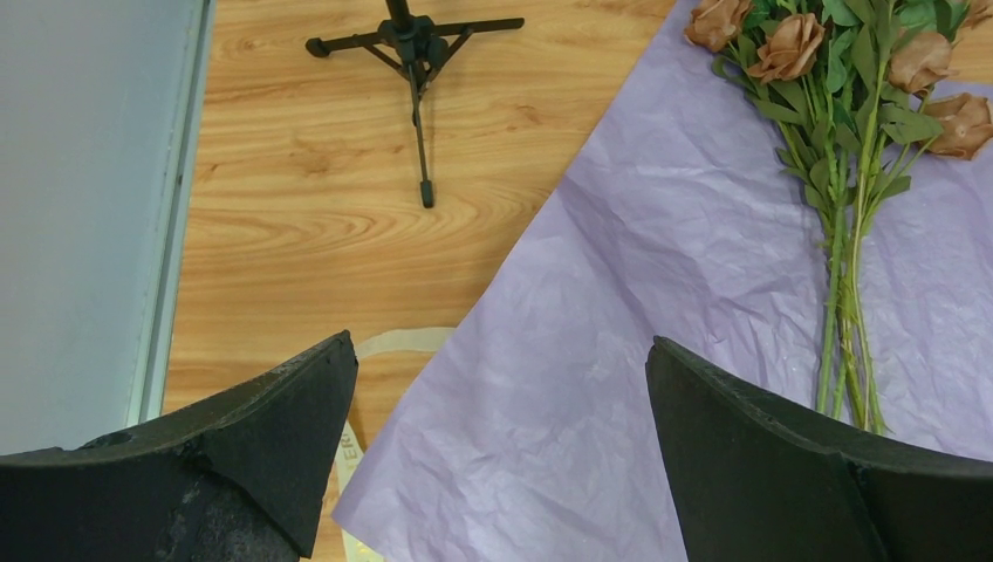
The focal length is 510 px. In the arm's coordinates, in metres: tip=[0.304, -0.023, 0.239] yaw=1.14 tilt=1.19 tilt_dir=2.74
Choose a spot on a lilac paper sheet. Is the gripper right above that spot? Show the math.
Lilac paper sheet: pixel (512, 473)
Where the gripper would land: (520, 395)
Offset right in the image ≈ -0.005 m
Offset up in the image ≈ -0.045 m
Image right, in the arm's axes = (cos(yaw), sin(yaw)) = (cos(1.14), sin(1.14)) = (0.418, 0.909)
Image up, in the arm's axes = (-sin(yaw), cos(yaw)) = (-0.909, 0.418)
Move = offset right × image right + offset up × image up = -0.005 × (0.418, 0.909) + (-0.045) × (-0.909, 0.418) = (0.039, -0.023) m
Goal = tip + move = (0.304, -0.023) + (0.039, -0.023) = (0.343, -0.046) m
Length of the move = √(0.039² + (-0.023)²) = 0.045 m
Lined up (within 0.02 m)? 0.045 ≥ 0.02, so no
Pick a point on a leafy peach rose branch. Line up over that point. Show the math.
Leafy peach rose branch: pixel (833, 59)
Where the gripper would land: (520, 395)
Offset right in the image ≈ 0.222 m
Offset up in the image ≈ 0.234 m
Image right, in the arm's axes = (cos(yaw), sin(yaw)) = (cos(1.14), sin(1.14)) = (0.418, 0.909)
Image up, in the arm's axes = (-sin(yaw), cos(yaw)) = (-0.909, 0.418)
Move = offset right × image right + offset up × image up = 0.222 × (0.418, 0.909) + 0.234 × (-0.909, 0.418) = (-0.120, 0.300) m
Goal = tip + move = (0.304, -0.023) + (-0.120, 0.300) = (0.184, 0.277) m
Length of the move = √((-0.120)² + 0.300²) = 0.323 m
Already lined up (within 0.02 m)? 0.323 ≥ 0.02, so no
